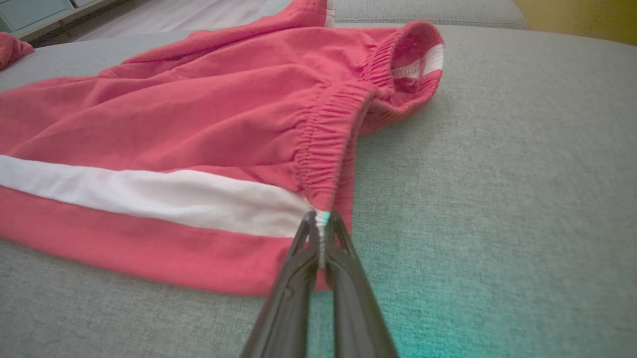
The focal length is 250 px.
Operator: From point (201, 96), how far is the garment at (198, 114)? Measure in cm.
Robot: approx 1.1cm
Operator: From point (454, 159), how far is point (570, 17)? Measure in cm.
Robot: approx 50.2cm
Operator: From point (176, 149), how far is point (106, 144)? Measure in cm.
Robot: approx 5.5cm
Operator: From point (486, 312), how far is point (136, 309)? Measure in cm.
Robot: approx 14.7cm
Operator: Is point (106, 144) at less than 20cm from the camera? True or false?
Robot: true
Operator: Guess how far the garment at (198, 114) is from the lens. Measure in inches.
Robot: The garment at (198, 114) sits about 5.5in away.
